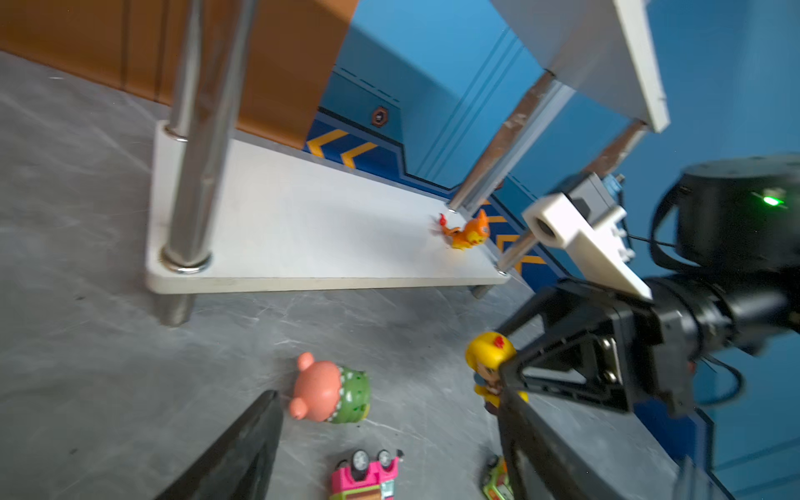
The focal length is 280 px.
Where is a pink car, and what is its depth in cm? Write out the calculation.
Pixel: (362, 480)
Endpoints: (332, 474), (397, 474)
Apparent size = 397 - 332 = 65 px
True size ≈ 4.8 cm
Depth = focal length × true size / apparent size = 280 × 4.8 / 65 = 20.7 cm
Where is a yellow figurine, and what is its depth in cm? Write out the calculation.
Pixel: (490, 349)
Endpoints: (477, 394), (497, 333)
Apparent size = √((497 - 477)² + (394 - 333)²) = 64 px
True size ≈ 4.9 cm
Depth = focal length × true size / apparent size = 280 × 4.9 / 64 = 21.4 cm
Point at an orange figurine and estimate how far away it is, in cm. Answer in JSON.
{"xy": [473, 235], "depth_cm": 42.9}
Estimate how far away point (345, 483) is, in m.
0.194
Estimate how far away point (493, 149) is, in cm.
52.1
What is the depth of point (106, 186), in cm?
27.5
